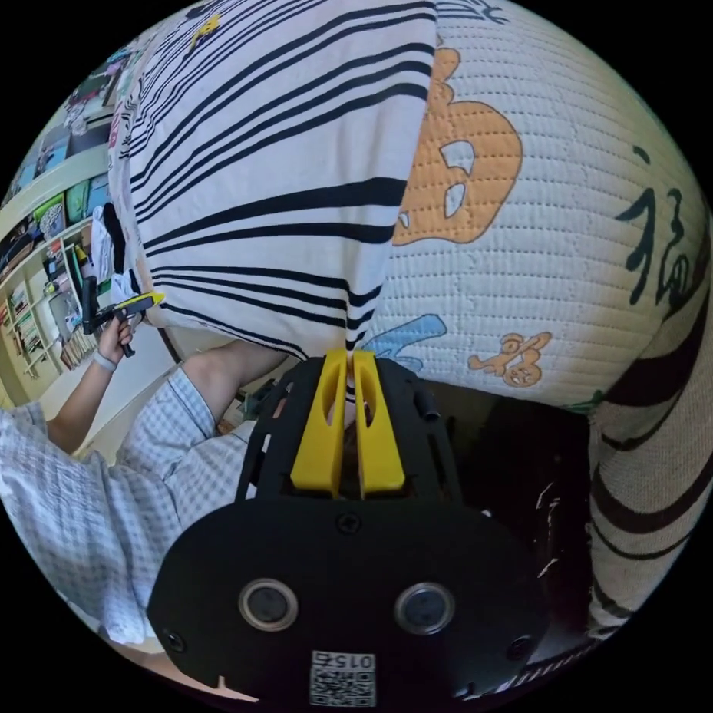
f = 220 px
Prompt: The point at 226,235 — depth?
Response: 0.166 m from the camera.

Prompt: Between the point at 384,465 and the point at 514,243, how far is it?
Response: Best guess: 0.124 m.

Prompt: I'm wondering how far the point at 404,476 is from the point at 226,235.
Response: Looks like 0.232 m.

